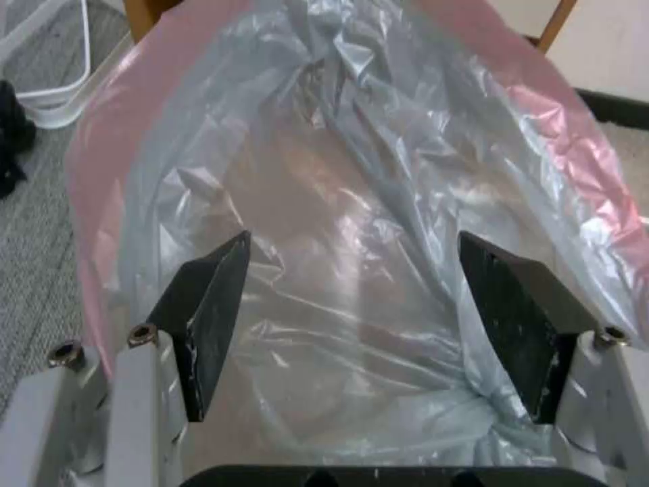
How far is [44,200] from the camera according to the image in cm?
45.4

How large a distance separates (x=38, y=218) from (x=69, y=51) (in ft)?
0.861

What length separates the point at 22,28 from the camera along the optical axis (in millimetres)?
571

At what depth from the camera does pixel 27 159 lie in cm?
47.4

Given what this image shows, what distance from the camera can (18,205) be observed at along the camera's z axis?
0.445 meters

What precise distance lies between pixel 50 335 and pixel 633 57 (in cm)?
103.5

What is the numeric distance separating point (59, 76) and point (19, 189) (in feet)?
0.578

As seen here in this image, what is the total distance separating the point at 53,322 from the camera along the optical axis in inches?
15.55

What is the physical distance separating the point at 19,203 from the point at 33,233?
0.144 ft

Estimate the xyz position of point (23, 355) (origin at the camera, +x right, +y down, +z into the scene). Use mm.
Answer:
(-346, 97, 376)

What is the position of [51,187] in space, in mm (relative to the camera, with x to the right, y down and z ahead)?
(-387, -59, 464)

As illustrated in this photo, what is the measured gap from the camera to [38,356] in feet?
1.243

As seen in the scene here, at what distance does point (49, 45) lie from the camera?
567 mm

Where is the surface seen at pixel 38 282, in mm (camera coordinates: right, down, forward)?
(-359, 37, 410)

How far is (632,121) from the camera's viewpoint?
2.452 ft

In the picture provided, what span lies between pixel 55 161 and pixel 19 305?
0.172m

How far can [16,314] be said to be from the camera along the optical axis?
39.1 cm
